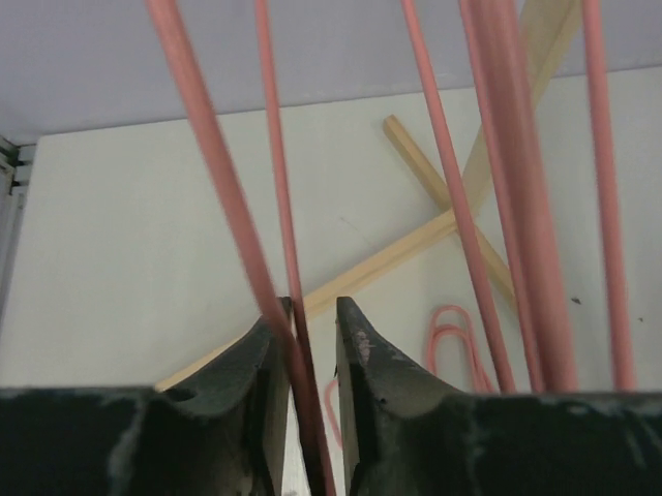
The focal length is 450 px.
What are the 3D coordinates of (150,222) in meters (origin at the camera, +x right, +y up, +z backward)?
(-0.207, 0.029, -0.506)

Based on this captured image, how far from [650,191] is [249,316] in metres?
0.416

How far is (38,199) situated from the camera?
21.15 inches

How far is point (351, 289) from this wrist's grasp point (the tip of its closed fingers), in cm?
28.5

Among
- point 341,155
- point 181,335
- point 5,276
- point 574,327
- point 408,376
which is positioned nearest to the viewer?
point 408,376

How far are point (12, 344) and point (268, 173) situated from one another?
344 millimetres

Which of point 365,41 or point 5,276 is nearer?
point 365,41

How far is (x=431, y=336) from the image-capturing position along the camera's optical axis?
1.402 feet

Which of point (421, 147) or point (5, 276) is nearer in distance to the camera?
point (421, 147)

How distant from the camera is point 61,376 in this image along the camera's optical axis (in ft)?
1.528

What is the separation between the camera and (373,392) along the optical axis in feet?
0.239

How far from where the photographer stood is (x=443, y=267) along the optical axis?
0.447m

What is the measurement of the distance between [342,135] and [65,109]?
33.2cm

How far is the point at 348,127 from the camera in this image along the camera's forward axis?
20.02 inches

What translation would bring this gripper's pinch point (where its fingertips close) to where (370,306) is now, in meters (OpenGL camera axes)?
(0.045, -0.039, -0.296)

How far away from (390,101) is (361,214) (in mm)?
140

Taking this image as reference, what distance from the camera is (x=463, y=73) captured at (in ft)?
1.589

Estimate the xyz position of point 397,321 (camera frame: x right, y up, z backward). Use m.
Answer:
(0.065, -0.072, -0.438)

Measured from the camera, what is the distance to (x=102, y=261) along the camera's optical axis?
50.0cm

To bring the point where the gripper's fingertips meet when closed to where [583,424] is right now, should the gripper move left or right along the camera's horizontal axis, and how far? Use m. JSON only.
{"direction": "right", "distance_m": 0.024}

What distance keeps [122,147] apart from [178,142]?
74 mm

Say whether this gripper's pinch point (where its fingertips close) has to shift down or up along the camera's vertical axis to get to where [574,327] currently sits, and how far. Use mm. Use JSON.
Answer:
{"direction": "down", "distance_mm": 54}

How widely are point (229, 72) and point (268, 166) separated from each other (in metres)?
0.107

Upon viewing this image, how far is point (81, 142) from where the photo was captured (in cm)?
55.3

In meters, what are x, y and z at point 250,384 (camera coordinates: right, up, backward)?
(-0.014, -0.024, -0.077)

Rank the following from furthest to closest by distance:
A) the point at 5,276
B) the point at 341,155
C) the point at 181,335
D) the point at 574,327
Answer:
1. the point at 5,276
2. the point at 341,155
3. the point at 181,335
4. the point at 574,327

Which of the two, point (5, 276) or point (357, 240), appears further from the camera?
point (5, 276)
